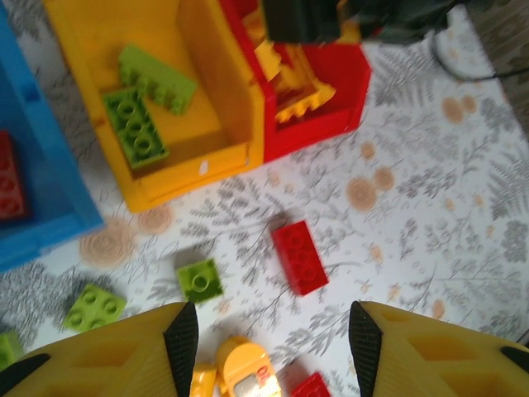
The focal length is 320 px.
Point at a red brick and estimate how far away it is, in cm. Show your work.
Position in the image: (299, 256)
Opposite edges: (286, 225), (312, 291)
Span in pixels = sqrt((312 - 286)^2 + (291 - 225)^2) = 71 px
Real span: about 6.5 cm
Depth = focal length * real span / span in pixels = 320 * 6.5 / 71 = 29.3 cm
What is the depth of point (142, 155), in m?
0.264
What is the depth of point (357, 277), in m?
0.339
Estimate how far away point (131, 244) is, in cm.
26.5
